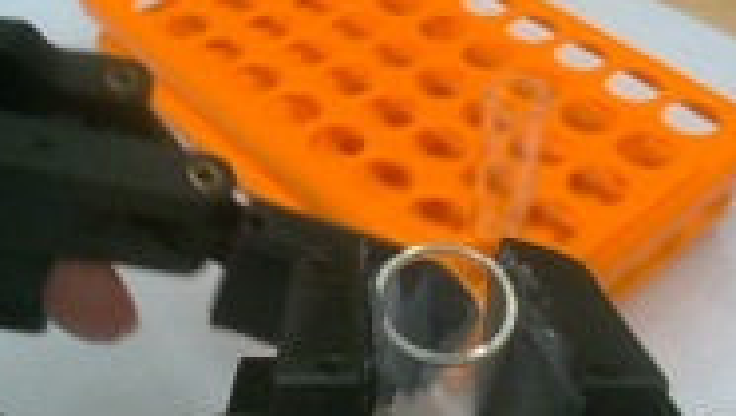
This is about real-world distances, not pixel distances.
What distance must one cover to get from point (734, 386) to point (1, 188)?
0.734 ft

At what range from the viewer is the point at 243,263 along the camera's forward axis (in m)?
0.138

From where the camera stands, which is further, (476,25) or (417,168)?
(476,25)

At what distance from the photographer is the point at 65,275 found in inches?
6.31

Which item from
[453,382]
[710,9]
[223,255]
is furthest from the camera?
[710,9]

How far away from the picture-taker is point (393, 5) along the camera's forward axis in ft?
1.101

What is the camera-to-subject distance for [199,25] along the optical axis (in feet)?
1.082

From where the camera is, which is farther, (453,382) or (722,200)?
(722,200)

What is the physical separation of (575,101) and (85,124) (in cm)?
18.7

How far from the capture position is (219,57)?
1.033 ft

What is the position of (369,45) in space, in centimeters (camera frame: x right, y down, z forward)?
(0.1, -5.7, 30.9)

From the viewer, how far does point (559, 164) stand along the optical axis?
26.3 cm

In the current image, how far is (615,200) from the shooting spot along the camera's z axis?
0.838 ft

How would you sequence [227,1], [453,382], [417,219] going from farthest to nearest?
[227,1] > [417,219] > [453,382]

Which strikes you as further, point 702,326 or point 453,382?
point 702,326

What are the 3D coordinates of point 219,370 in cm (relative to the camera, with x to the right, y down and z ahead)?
(-4.7, 5.2, 27.0)

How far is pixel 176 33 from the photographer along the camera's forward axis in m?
0.331

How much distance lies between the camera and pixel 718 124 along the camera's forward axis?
0.899ft

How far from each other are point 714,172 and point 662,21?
0.510 feet

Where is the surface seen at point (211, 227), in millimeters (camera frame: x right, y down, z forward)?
(-25, 3, 139)

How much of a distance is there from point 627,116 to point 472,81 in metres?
0.051

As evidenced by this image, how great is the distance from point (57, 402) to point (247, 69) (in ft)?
0.423
